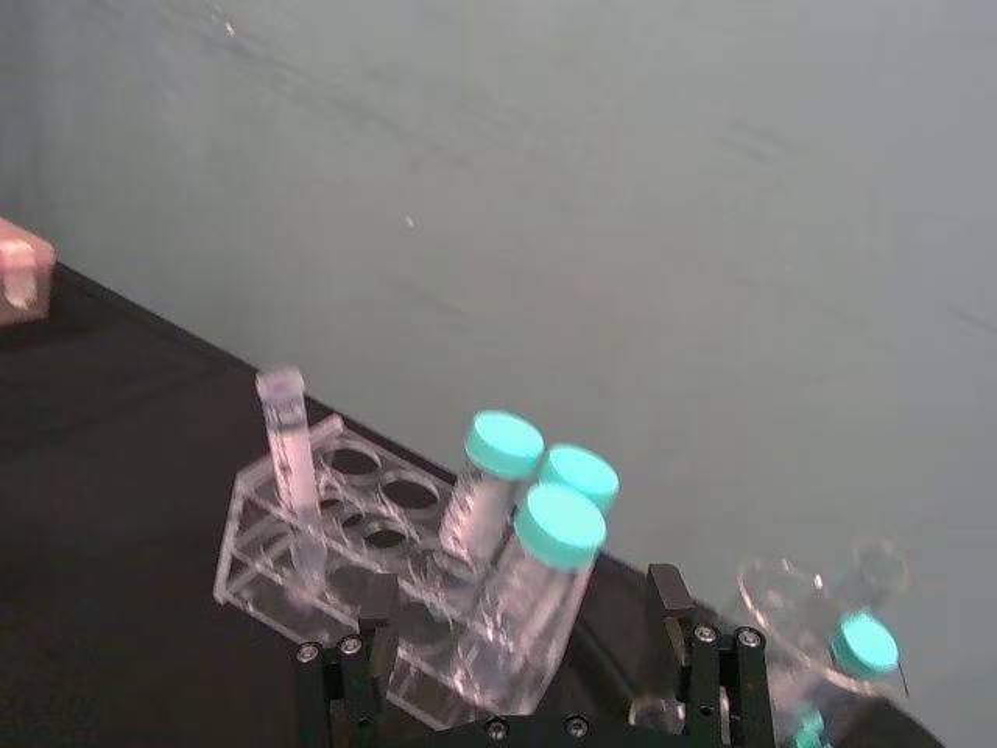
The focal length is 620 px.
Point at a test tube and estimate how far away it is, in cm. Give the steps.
Position in the image: (282, 385)
Edges: (276, 482), (315, 477)
Apparent span = sqrt((315 - 276)^2 + (482 - 477)^2) = 39 px
Actual span ≈ 1.6 cm
Depth = focal length * actual span / apparent span = 620 * 1.6 / 39 = 25.4 cm
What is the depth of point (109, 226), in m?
0.950
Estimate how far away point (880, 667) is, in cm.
23.7
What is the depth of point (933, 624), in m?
0.714
